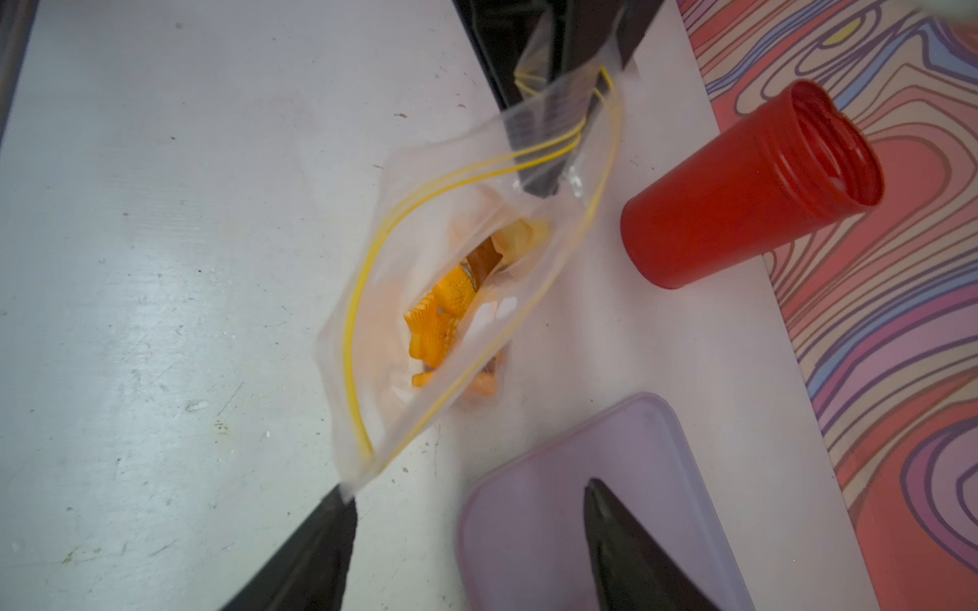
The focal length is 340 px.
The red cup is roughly 10 centimetres across.
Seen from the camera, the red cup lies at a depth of 24 centimetres.
